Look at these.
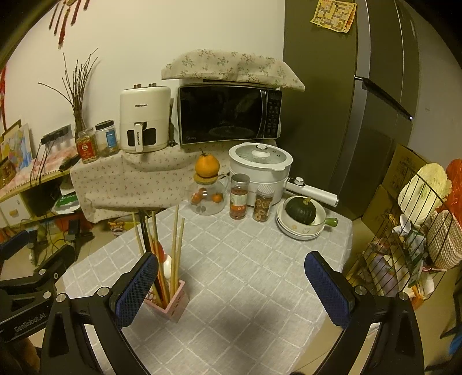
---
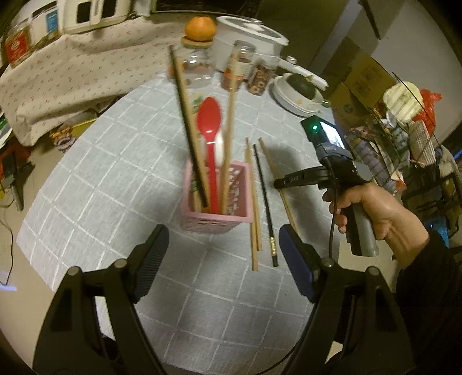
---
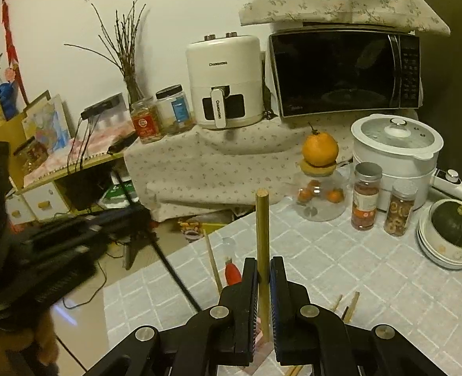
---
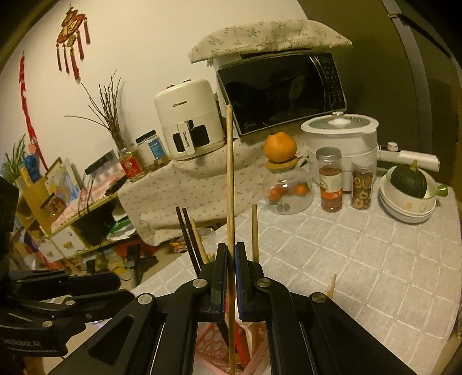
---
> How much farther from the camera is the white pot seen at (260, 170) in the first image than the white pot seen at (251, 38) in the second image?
7.8 in
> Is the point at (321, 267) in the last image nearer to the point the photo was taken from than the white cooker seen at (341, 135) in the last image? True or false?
True
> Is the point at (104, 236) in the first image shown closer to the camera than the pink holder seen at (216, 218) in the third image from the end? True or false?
False
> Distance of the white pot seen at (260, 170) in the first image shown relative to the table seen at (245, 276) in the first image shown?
12.9 in
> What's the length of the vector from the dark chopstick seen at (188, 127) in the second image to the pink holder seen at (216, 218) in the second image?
4.0 in
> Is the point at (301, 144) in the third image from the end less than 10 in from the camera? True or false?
False
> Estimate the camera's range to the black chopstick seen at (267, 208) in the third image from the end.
12.5 in
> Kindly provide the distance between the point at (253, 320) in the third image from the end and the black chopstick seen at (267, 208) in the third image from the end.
8.0 in
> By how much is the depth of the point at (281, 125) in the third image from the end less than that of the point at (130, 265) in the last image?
11.3 in
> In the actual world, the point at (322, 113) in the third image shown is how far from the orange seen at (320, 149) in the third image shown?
10.3 in
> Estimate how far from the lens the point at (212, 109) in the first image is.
25.0 in
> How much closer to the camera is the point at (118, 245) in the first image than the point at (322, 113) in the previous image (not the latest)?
7.9 in
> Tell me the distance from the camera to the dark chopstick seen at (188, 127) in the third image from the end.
6.9 in
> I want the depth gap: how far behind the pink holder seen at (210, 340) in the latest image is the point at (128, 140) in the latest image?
25.7 in
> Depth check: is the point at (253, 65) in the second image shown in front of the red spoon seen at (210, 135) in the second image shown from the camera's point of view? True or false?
False
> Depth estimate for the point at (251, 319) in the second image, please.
8.5 in
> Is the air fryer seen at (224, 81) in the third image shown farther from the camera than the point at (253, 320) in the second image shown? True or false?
True
